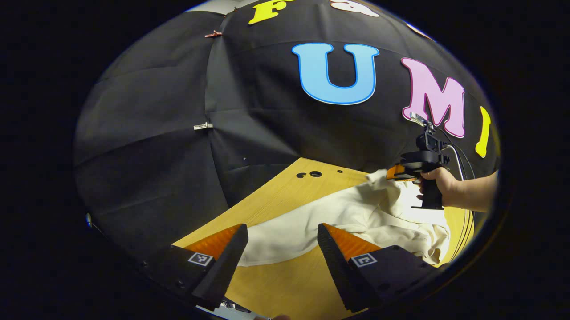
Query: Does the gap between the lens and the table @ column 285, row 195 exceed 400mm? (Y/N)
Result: Y.
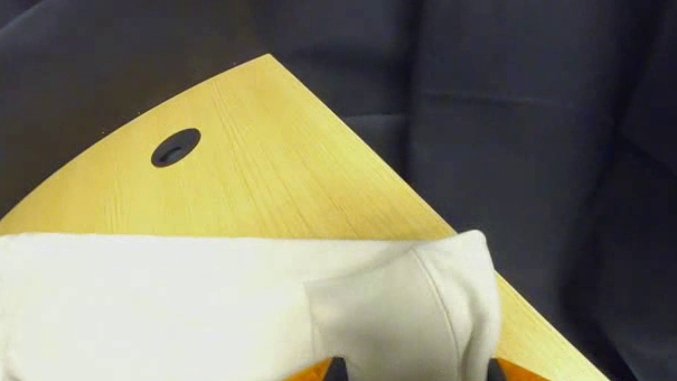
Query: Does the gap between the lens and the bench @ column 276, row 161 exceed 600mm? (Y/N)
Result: N.
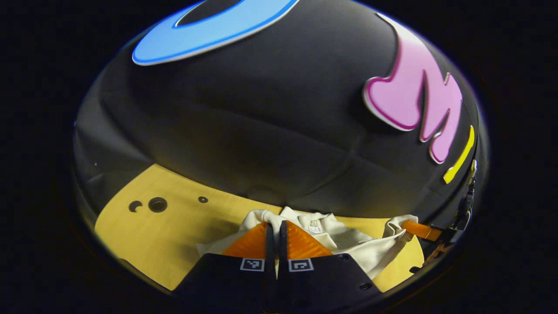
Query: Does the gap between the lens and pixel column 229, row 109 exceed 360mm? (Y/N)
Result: N.
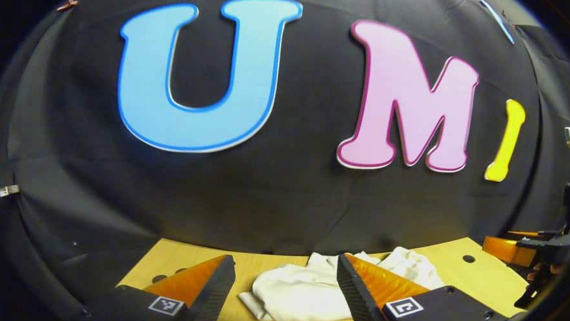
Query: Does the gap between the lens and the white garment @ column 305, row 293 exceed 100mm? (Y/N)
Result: Y.
